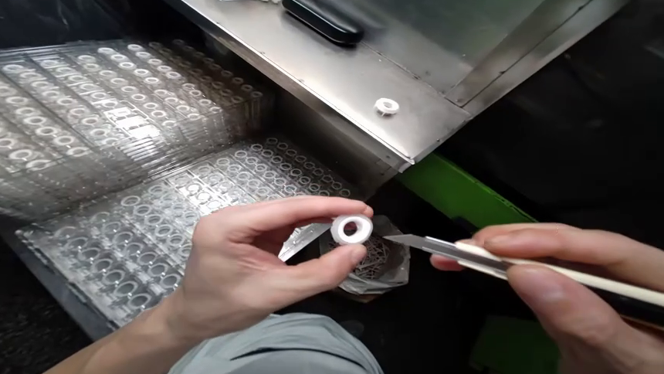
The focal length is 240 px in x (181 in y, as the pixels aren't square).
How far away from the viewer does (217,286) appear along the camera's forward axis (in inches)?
5.25

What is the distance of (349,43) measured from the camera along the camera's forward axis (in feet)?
0.973

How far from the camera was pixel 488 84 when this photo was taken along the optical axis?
0.783 ft

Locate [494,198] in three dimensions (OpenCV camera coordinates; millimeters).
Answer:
(367, 32, 513)

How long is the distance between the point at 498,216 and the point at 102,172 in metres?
0.787

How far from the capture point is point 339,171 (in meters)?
0.603

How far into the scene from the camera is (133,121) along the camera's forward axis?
449mm

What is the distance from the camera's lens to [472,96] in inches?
10.23

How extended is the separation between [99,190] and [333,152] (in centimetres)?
45.2

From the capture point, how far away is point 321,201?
0.467ft

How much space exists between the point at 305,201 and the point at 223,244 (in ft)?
0.159

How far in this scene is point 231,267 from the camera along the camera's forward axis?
133mm

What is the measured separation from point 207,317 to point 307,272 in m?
0.057

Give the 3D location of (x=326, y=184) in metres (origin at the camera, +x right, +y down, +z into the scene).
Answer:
(-0.010, -0.010, 0.612)

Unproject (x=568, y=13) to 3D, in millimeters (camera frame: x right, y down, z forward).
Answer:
(193, -187, 160)

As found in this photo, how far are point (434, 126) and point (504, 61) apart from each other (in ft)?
0.352

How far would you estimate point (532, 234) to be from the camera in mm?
94

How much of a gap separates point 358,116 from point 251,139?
0.448m
